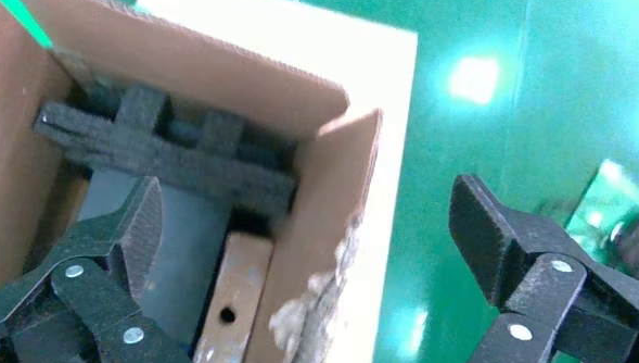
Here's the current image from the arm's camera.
Prompt: Estimate how far from the lens the spot at (485, 107) is. Answer in a sentence.
Response: The picture puts the spot at (485, 107) at a depth of 60.8 centimeters.

Prompt: Give me the depth of the spot at (633, 47). Answer in a sentence.
Response: From where the picture was taken, the spot at (633, 47) is about 66.6 centimeters away.

Prompt: Please report the distance between the lens and the spot at (622, 148). Answer in a sentence.
Response: The spot at (622, 148) sits 65.8 centimeters from the camera.

Prompt: The spot at (560, 75) — depth? Answer in a sentence.
Response: The distance between the lens and the spot at (560, 75) is 63.6 centimeters.

